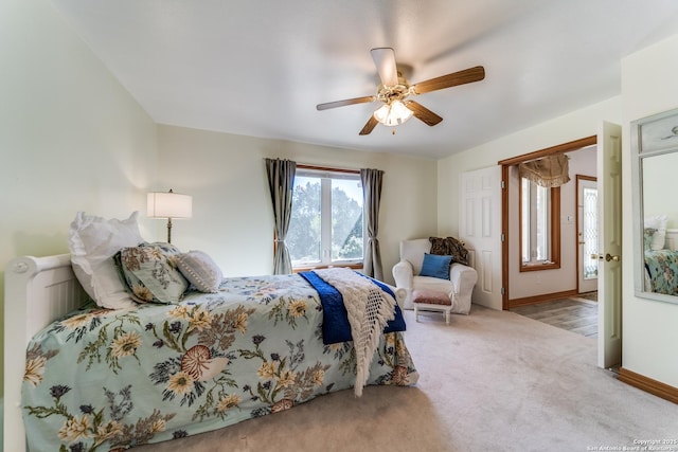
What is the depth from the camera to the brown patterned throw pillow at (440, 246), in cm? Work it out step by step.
Opposite edges: (429, 251), (449, 251)
Physical size across the view ≈ 31.3 cm
Size in pixels = 449 − 429 = 20 px
Focal length ≈ 250 px
Depth = focal length × physical size / size in pixels = 250 × 31.3 / 20 = 391.2 cm
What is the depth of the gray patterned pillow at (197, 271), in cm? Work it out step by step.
Opposite edges: (187, 251), (215, 292)
Physical size across the view ≈ 34.1 cm
Size in pixels = √((215 − 187)² + (292 − 251)²) = 50 px
Depth = focal length × physical size / size in pixels = 250 × 34.1 / 50 = 170.5 cm
